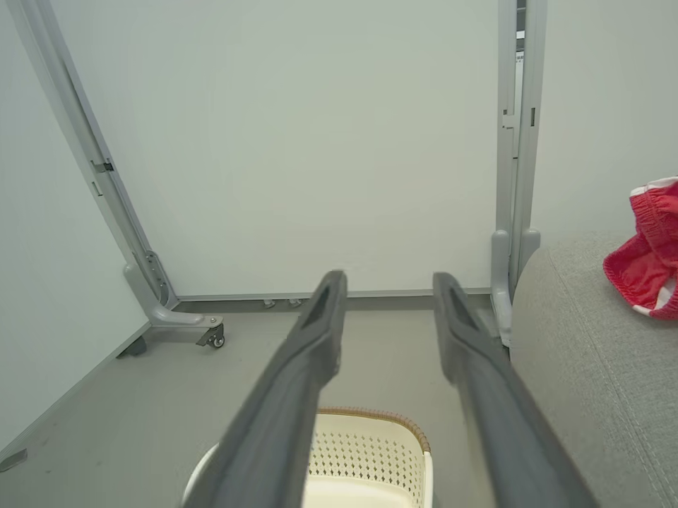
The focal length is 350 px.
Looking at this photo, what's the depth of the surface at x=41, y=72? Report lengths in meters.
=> 0.763 meters.
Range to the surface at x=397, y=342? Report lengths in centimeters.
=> 84.5 centimeters.
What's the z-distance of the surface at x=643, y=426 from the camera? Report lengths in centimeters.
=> 23.2 centimeters.
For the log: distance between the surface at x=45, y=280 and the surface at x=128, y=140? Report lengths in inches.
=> 14.9 inches.
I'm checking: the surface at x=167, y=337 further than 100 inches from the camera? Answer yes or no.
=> No.
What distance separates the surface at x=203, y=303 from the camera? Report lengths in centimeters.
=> 114.7 centimeters.
